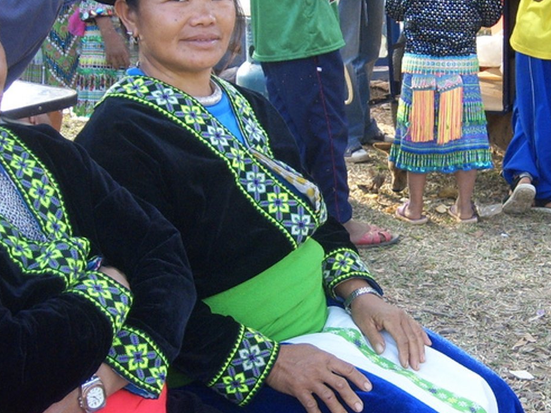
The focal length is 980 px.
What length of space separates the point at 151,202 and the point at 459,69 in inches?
128

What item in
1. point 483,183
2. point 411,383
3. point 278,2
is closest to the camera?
point 411,383

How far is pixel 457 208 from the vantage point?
207 inches

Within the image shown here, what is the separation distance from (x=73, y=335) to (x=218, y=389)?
0.46 meters

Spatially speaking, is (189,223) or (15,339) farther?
(189,223)

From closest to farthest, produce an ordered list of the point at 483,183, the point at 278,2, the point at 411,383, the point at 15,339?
the point at 15,339
the point at 411,383
the point at 278,2
the point at 483,183

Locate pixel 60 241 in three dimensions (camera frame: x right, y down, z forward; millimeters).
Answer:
(-393, 65, 1840)

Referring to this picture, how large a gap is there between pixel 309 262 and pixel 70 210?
0.58 m

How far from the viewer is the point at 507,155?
5.41m

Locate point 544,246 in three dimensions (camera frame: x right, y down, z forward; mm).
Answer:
(1343, 201, 4798)

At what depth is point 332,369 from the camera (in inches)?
78.8

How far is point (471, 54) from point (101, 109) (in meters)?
3.27

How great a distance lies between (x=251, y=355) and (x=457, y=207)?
344 centimetres

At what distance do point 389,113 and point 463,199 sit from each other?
2.04 metres

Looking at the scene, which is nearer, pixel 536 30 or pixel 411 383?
pixel 411 383

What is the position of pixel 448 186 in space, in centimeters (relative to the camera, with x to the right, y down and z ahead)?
(103, -12, 575)

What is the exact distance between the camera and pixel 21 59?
263 cm

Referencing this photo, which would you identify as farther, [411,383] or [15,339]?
[411,383]

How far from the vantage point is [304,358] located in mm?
2021

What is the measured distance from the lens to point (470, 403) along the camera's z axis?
201cm

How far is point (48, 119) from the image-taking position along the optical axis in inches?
197

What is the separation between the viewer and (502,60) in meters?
5.83

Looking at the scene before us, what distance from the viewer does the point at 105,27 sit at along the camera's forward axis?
488cm
